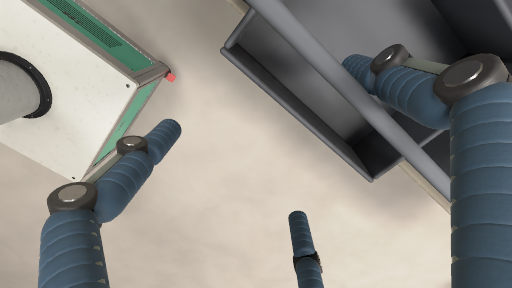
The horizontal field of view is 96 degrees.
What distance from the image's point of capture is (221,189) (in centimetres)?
124.8

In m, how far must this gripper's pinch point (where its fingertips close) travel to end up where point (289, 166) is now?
1.020

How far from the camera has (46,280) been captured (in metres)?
0.062

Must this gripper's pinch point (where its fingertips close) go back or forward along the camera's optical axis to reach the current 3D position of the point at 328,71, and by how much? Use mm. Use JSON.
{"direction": "back", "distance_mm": 77}

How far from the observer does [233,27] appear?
881mm

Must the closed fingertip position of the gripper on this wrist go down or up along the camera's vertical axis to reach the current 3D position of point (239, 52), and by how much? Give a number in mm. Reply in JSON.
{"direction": "up", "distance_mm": 62}

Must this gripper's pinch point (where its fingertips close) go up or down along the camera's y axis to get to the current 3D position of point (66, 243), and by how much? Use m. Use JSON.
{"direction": "down", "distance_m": 0.028}

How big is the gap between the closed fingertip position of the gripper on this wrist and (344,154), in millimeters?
50

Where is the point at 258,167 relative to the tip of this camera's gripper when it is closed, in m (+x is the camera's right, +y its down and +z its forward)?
(0.001, 0.118, 1.009)

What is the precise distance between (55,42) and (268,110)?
28.88 inches

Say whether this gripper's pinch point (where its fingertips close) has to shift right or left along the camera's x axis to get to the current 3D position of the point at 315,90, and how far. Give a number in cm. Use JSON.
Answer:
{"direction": "right", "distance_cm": 3.6}

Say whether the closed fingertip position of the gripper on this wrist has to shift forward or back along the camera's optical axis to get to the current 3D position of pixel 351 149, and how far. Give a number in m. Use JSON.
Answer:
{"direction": "forward", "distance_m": 0.035}

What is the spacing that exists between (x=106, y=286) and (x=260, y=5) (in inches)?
3.91

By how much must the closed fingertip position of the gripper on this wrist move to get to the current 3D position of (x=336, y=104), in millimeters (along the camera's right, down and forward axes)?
(54, -34, 23)

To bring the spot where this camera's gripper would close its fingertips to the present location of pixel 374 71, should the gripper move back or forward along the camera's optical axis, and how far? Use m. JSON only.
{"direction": "back", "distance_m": 0.066}

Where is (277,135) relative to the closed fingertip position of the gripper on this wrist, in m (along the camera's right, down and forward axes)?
(0.090, -0.041, 0.922)

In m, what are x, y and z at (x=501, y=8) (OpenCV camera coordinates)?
(0.124, -0.069, 0.117)

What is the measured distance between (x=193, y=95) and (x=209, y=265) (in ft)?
3.822

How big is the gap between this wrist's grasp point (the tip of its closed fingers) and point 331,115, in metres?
0.064

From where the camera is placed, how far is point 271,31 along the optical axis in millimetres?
166
